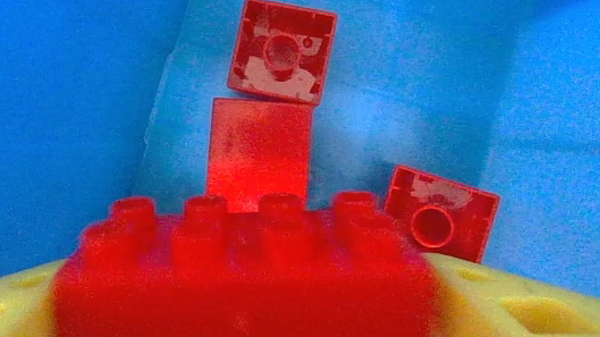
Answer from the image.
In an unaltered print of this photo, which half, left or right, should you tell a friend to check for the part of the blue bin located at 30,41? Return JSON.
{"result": "left"}
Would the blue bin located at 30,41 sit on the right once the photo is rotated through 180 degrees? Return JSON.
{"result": "yes"}
